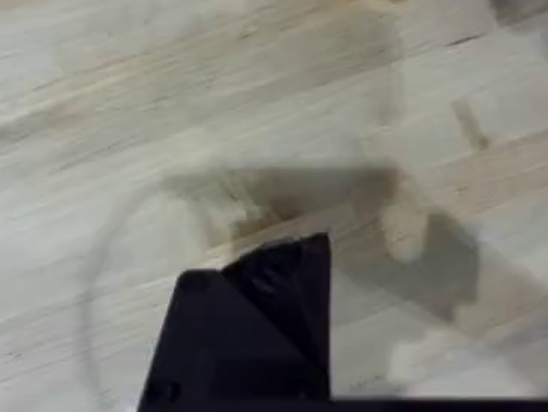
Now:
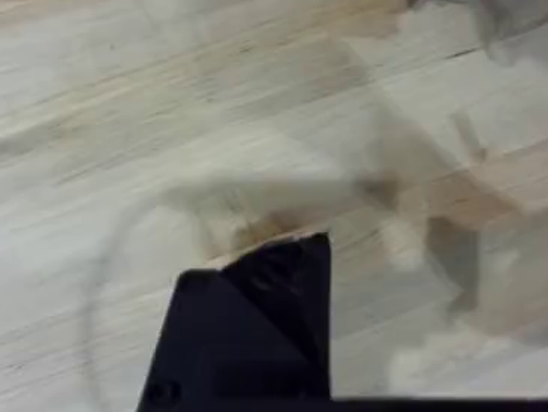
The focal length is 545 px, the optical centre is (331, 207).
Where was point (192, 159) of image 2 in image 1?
[191, 147]
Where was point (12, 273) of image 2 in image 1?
[10, 261]
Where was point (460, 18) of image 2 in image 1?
[461, 5]
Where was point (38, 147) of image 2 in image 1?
[35, 134]
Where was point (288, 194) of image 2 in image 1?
[287, 182]
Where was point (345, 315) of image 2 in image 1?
[344, 304]
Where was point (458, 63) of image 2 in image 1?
[460, 50]
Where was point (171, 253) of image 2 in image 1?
[170, 242]
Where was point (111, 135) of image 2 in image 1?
[109, 122]
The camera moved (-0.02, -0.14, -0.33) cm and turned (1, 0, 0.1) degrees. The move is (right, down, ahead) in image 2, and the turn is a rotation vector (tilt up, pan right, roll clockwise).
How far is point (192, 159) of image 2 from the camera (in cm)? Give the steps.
Match in image 1: (191, 147)
Lens distortion: small
Without the rotation = (191, 147) rotated by (-1, 0, -0.1) degrees = (191, 157)
Parallax in y = 157 − 159 = -2 px, too small to triangulate
Depth ≈ 42.2 cm
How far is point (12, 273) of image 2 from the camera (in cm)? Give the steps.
Match in image 1: (10, 261)
Lens distortion: small
Without the rotation = (10, 261) rotated by (-1, 0, -0.1) degrees = (9, 271)
Parallax in x = 9 − 12 = -3 px, too small to triangulate
Depth ≈ 40.2 cm
